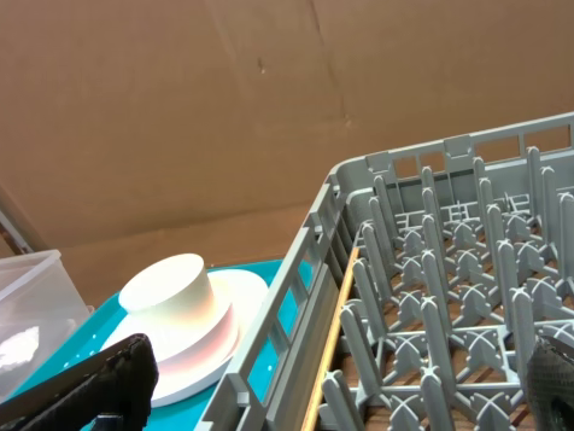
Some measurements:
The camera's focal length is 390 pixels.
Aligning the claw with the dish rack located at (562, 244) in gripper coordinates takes 183 millimetres to the right and 87 millimetres down.
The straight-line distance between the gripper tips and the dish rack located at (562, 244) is 293 millimetres.
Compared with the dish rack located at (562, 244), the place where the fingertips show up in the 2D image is lower.
